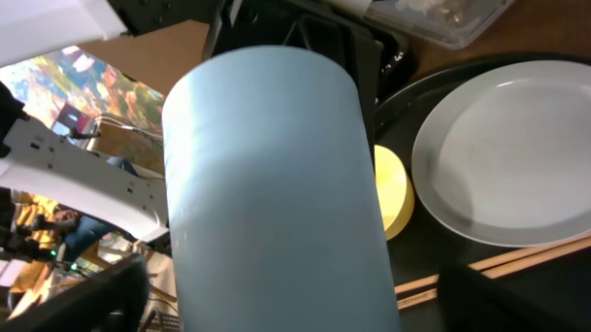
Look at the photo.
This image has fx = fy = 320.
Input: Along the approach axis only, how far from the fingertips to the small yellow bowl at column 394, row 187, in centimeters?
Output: approximately 22.7cm
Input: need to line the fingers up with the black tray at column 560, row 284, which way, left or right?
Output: right
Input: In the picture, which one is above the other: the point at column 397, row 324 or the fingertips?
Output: the fingertips
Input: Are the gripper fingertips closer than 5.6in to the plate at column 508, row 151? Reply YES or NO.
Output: NO
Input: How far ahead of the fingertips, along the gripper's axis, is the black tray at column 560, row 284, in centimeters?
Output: approximately 11.2cm
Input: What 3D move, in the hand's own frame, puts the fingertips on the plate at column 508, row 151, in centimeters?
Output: right by 21.6cm / down by 5.4cm / forward by 21.6cm
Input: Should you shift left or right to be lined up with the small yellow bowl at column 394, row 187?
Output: right
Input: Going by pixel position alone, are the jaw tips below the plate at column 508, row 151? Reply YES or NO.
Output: YES
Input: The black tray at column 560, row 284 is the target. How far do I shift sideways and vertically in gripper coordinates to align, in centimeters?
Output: right by 21.2cm / down by 12.4cm
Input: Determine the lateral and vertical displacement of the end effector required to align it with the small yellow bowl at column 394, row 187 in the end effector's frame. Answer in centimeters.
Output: right by 11.1cm / down by 10.2cm
